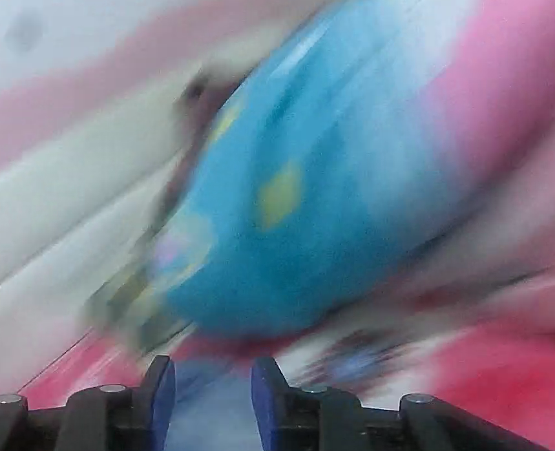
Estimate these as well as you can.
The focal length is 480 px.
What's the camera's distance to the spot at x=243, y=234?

569 mm

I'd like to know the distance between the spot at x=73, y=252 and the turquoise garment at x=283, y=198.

618 mm

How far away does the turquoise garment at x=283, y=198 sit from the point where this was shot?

530 mm

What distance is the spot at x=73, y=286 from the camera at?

949 mm

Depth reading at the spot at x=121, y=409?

88 mm

